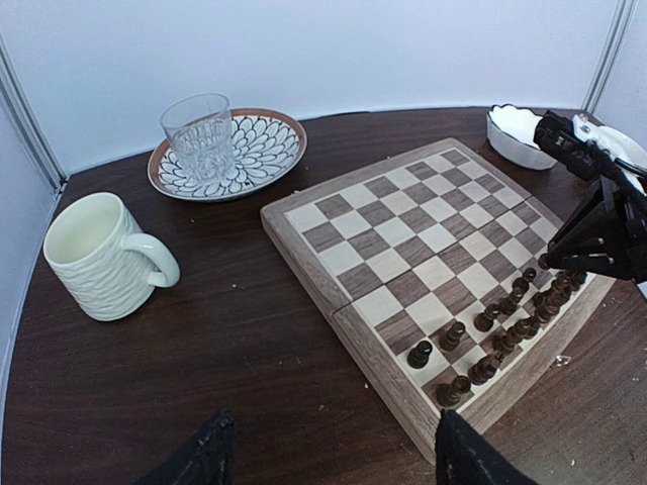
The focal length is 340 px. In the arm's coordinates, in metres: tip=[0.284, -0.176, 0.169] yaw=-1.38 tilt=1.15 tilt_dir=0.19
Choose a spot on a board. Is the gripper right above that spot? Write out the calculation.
Board: pixel (400, 247)
Where the gripper would land: (333, 470)
Error right in the picture: about 0.060 m
Error up in the picture: about 0.188 m
Picture right, in the arm's axes = (cos(yaw), sin(yaw)) = (cos(-1.38), sin(-1.38)) = (0.190, -0.982)
Picture up, in the arm's axes = (-sin(yaw), cos(yaw)) = (0.982, 0.190)
Move = error right * picture right + error up * picture up = 0.060 * (0.190, -0.982) + 0.188 * (0.982, 0.190) = (0.196, -0.023) m
New position = tip + move = (0.284, -0.176) + (0.196, -0.023) = (0.480, -0.199) m
Distance to move = sqrt(0.196^2 + (-0.023)^2) = 0.197 m
Lined up (within 0.02 m)? 0.197 >= 0.02, so no
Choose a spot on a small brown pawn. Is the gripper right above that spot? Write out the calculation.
Small brown pawn: pixel (448, 393)
Where the gripper would land: (333, 470)
Error right in the picture: about 0.078 m
Error up in the picture: about 0.046 m
Picture right, in the arm's axes = (cos(yaw), sin(yaw)) = (cos(-1.38), sin(-1.38)) = (0.190, -0.982)
Picture up, in the arm's axes = (-sin(yaw), cos(yaw)) = (0.982, 0.190)
Move = error right * picture right + error up * picture up = 0.078 * (0.190, -0.982) + 0.046 * (0.982, 0.190) = (0.060, -0.068) m
New position = tip + move = (0.284, -0.176) + (0.060, -0.068) = (0.344, -0.244) m
Distance to move = sqrt(0.060^2 + (-0.068)^2) = 0.091 m
Lined up (within 0.02 m)? 0.091 >= 0.02, so no
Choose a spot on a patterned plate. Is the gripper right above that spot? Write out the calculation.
Patterned plate: pixel (270, 140)
Where the gripper would land: (333, 470)
Error right in the picture: about -0.092 m
Error up in the picture: about 0.389 m
Picture right, in the arm's axes = (cos(yaw), sin(yaw)) = (cos(-1.38), sin(-1.38)) = (0.190, -0.982)
Picture up, in the arm's axes = (-sin(yaw), cos(yaw)) = (0.982, 0.190)
Move = error right * picture right + error up * picture up = -0.092 * (0.190, -0.982) + 0.389 * (0.982, 0.190) = (0.365, 0.164) m
New position = tip + move = (0.284, -0.176) + (0.365, 0.164) = (0.649, -0.012) m
Distance to move = sqrt(0.365^2 + 0.164^2) = 0.400 m
Lined up (within 0.02 m)? 0.400 >= 0.02, so no
